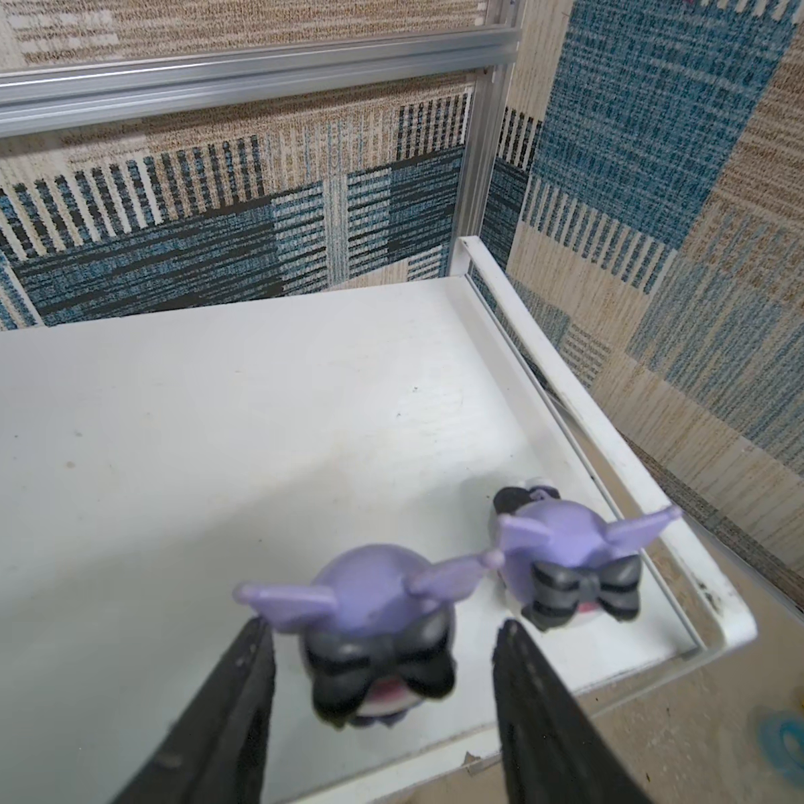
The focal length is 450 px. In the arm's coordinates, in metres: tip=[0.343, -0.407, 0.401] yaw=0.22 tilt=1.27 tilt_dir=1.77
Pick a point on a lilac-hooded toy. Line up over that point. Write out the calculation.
Lilac-hooded toy: at (372, 618)
Going straight down, the gripper lands at: (390, 648)
Gap right in the picture ≈ -0.004 m
Gap up in the picture ≈ 0.004 m
Picture right, in the arm's axes = (cos(yaw), sin(yaw)) = (cos(0.22), sin(0.22)) = (0.976, 0.218)
Picture up, in the arm's axes = (-sin(yaw), cos(yaw)) = (-0.218, 0.976)
Move = gap right × picture right + gap up × picture up = -0.004 × (0.976, 0.218) + 0.004 × (-0.218, 0.976) = (-0.005, 0.003) m
Goal = tip + move = (0.343, -0.407) + (-0.005, 0.003) = (0.338, -0.404) m
Length of the move = √((-0.005)² + 0.003²) = 0.006 m
Lined up to begin with (within 0.02 m)? 0.006 < 0.02, so yes
